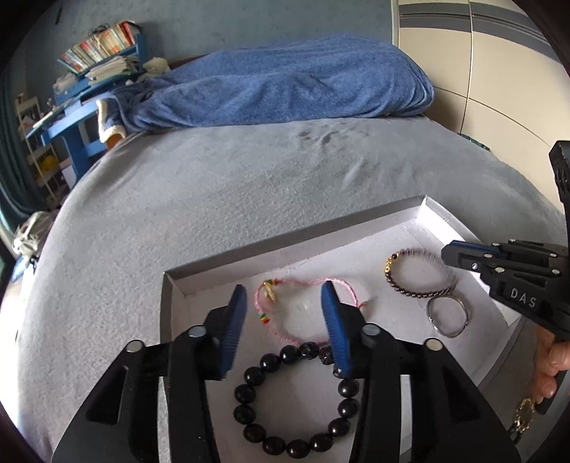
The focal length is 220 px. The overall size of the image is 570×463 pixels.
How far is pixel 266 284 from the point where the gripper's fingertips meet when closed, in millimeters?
51

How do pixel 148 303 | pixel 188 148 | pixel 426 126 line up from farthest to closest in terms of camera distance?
pixel 426 126
pixel 188 148
pixel 148 303

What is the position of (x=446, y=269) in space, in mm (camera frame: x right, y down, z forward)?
(170, 36, 185)

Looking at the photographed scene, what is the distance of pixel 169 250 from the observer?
9.09 inches

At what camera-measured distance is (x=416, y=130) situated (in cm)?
59.5

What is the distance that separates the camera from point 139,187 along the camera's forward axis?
35.2cm

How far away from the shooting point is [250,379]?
12.1 cm

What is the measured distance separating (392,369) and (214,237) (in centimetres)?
22.9

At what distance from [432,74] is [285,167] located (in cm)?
160.6

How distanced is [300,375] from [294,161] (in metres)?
0.338

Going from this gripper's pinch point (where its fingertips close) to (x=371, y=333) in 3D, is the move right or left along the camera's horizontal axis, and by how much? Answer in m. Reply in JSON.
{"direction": "right", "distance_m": 0.033}

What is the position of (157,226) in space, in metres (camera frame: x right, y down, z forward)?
(-0.174, -0.012, 0.265)

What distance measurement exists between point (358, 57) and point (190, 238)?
3.100 feet

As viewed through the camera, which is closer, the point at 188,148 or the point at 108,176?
the point at 108,176

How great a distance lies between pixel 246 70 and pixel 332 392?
102.4 centimetres

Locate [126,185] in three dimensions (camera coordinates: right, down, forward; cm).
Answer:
(-33.3, -10.6, 36.5)

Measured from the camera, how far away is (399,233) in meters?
0.226

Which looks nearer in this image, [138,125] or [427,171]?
[427,171]

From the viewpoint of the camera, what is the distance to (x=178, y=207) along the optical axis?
29.4 cm

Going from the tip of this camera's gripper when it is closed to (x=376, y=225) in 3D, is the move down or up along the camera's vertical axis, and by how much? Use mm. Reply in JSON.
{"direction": "up", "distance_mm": 45}

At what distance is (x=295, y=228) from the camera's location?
25.2cm

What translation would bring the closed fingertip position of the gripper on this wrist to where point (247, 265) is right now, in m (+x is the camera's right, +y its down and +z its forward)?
(-0.032, -0.009, 0.057)

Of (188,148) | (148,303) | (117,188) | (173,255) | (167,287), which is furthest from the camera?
(188,148)

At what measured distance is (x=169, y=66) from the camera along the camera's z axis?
951 mm

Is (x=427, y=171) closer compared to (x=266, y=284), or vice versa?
(x=266, y=284)

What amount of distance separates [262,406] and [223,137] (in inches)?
22.99

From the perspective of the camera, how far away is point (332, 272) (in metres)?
0.195
